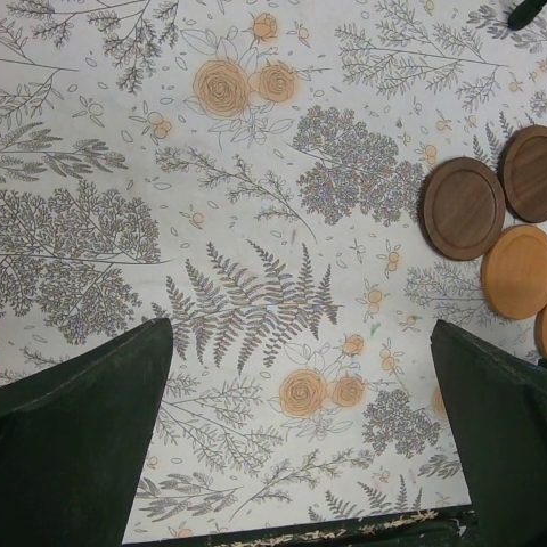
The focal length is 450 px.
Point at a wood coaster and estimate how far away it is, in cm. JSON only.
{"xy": [464, 198], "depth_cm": 38.8}
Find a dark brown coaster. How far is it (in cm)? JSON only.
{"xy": [537, 173], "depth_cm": 41.4}
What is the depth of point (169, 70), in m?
0.301
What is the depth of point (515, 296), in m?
0.419
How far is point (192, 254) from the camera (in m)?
0.319
